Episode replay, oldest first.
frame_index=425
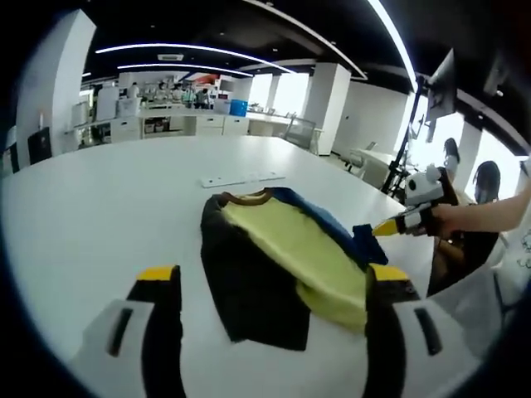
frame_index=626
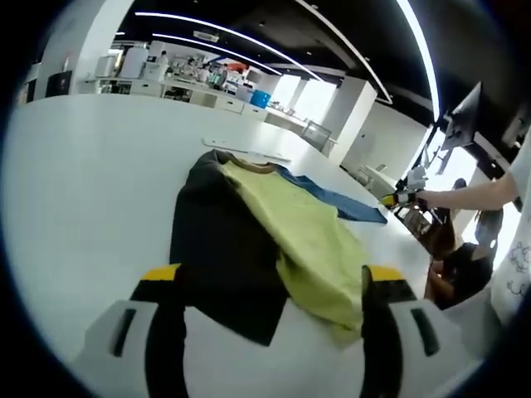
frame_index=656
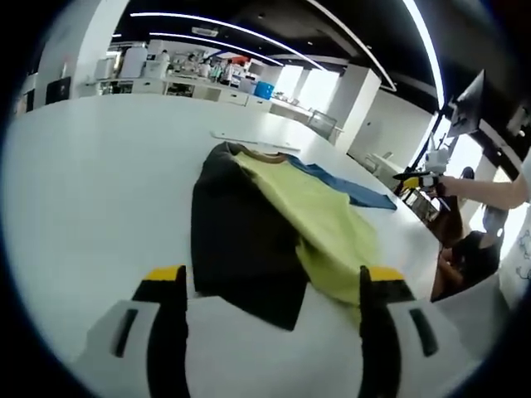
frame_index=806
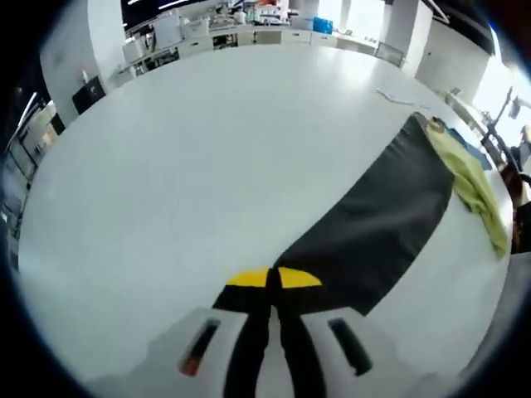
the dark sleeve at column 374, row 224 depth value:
14 centimetres.
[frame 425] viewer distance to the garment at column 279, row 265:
25 centimetres.
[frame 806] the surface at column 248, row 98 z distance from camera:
26 centimetres.
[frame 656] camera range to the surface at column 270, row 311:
13 centimetres.
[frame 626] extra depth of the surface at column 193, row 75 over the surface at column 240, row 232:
408 centimetres.
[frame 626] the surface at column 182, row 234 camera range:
17 centimetres.
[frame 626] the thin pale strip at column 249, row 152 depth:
49 centimetres.
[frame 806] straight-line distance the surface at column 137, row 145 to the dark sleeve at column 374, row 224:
35 centimetres.
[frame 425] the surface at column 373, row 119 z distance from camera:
394 centimetres.
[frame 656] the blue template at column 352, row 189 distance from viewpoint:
46 centimetres.
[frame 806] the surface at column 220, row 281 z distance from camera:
13 centimetres.
